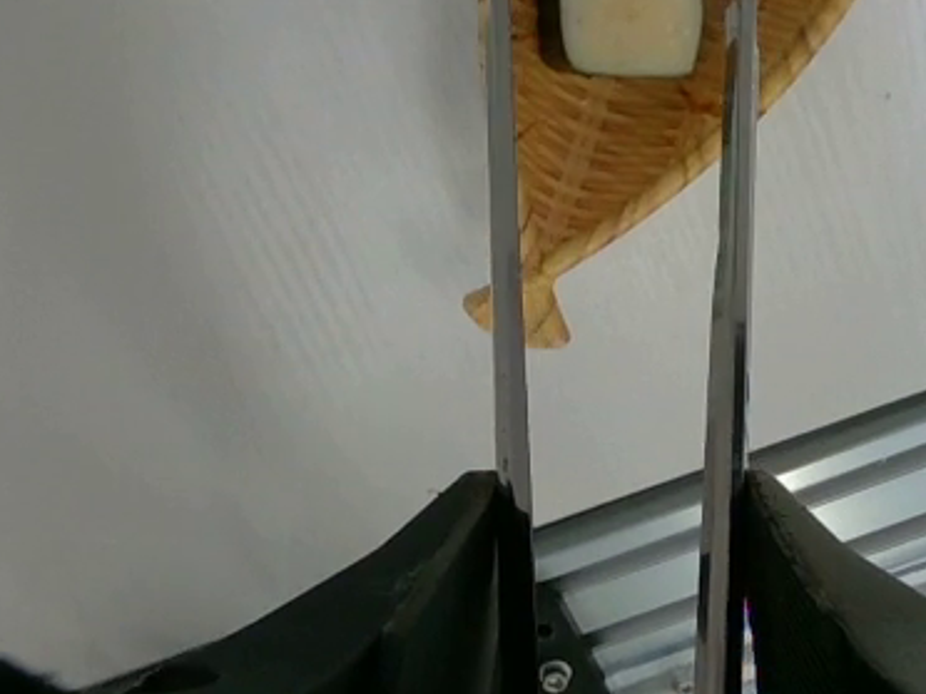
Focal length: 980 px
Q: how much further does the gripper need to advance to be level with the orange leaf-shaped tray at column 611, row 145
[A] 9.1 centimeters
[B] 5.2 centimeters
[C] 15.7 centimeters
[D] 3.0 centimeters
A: [C] 15.7 centimeters
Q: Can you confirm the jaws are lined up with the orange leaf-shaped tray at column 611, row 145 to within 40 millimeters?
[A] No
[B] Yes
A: [A] No
